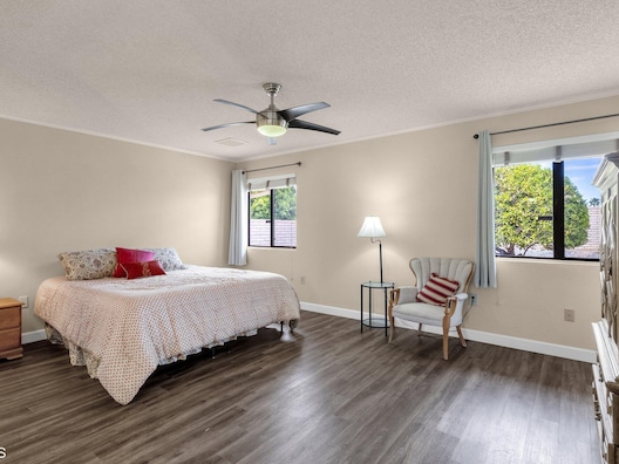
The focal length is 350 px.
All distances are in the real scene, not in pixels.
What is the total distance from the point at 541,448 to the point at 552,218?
2.48m

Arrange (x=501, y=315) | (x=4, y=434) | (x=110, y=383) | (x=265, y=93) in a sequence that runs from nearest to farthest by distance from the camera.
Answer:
(x=4, y=434) < (x=110, y=383) < (x=265, y=93) < (x=501, y=315)

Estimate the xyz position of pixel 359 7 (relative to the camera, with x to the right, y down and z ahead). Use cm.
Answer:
(29, -131, 202)

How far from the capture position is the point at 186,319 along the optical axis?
3040 mm

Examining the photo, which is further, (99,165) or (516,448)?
(99,165)

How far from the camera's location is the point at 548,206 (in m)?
3.81

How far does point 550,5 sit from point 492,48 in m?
0.49

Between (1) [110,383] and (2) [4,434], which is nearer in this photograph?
(2) [4,434]

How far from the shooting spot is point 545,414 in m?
2.50

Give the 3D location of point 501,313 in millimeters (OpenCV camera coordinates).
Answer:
(2084, 886, 3905)

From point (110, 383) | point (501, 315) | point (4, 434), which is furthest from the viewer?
point (501, 315)

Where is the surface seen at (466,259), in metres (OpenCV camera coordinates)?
(1.79, 0.31, 4.07)

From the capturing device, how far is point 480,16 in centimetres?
215

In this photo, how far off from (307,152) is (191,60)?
298 cm

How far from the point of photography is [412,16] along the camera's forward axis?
2126mm

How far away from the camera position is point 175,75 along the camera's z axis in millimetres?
2847

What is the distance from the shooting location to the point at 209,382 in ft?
9.50

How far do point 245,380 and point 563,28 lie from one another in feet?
11.2

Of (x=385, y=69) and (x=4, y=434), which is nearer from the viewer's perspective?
(x=4, y=434)

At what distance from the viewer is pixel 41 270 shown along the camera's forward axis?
4031 millimetres

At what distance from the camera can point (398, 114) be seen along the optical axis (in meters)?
3.92

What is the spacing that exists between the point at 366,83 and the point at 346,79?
211 millimetres

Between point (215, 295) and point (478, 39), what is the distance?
299 cm
